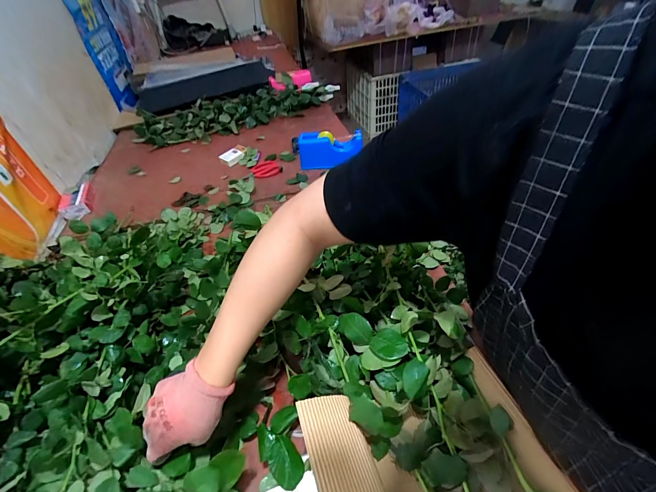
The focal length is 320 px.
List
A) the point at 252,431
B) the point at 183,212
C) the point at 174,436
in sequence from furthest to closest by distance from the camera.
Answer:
the point at 183,212
the point at 252,431
the point at 174,436

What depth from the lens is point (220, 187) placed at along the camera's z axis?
103.3 cm

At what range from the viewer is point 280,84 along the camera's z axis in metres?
1.694

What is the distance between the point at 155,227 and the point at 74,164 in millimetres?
557

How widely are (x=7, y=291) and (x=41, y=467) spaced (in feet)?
1.198

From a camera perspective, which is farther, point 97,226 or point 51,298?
point 97,226

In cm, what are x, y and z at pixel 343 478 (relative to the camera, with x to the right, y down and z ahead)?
(1.3, 20.1, 27.9)

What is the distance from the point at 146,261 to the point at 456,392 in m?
0.596

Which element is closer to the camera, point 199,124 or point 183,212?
point 183,212

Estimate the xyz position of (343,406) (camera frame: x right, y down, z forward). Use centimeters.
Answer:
(1.6, 16.3, 32.8)

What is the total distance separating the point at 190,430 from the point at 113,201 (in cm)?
92.5

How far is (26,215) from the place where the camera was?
33.94 inches

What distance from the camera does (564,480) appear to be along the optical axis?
0.279m

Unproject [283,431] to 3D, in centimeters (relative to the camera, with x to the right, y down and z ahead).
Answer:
(-6.2, 26.0, 45.3)

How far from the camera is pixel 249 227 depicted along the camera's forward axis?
593mm

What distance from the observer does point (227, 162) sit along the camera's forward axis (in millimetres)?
1151

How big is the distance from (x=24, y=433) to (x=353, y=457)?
43.2 cm

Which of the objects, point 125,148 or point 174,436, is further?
point 125,148

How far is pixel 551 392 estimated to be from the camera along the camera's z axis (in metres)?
0.237

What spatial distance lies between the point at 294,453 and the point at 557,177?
440mm

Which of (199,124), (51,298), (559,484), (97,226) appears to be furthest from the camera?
(199,124)

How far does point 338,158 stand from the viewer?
41.28 inches

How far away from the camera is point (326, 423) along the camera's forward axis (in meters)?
0.306
